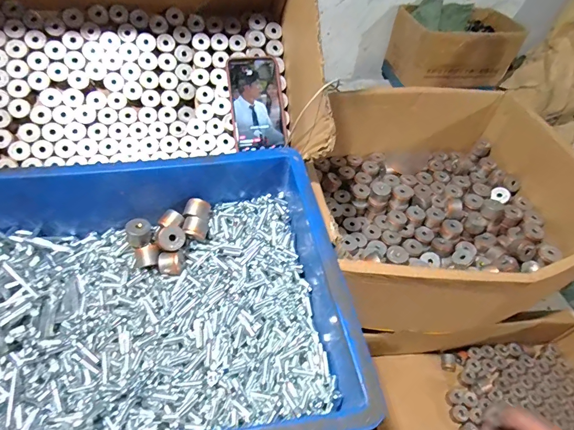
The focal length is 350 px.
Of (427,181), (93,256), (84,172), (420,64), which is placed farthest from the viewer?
(420,64)

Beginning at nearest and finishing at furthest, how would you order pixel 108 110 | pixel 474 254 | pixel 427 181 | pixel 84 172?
pixel 84 172, pixel 108 110, pixel 474 254, pixel 427 181

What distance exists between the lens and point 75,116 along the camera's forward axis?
0.524 meters

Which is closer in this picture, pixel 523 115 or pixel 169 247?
pixel 169 247

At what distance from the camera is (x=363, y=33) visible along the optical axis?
4.048ft

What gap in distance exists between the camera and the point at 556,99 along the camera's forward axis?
1216mm

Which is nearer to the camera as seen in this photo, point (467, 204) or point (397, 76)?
point (467, 204)

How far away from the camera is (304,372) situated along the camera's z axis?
0.339 meters

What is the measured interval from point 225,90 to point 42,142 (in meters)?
0.275

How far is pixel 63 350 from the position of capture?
33.7cm

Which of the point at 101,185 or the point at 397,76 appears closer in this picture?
the point at 101,185

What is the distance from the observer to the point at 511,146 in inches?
28.22

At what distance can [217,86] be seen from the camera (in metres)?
0.556

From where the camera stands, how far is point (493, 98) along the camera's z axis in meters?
0.708

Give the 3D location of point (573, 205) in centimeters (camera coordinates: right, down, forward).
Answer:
(47.3, -1.6, 58.4)

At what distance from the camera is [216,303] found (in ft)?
1.245

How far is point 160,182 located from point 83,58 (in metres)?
0.284

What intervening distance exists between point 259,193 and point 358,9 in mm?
991

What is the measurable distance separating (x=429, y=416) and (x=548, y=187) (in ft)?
1.479

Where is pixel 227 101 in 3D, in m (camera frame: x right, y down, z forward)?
(-0.093, -0.176, 0.548)

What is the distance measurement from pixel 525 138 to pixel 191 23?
64.4 cm

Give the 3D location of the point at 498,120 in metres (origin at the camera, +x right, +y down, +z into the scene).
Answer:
(0.439, -0.196, 0.736)

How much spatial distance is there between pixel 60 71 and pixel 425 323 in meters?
0.648
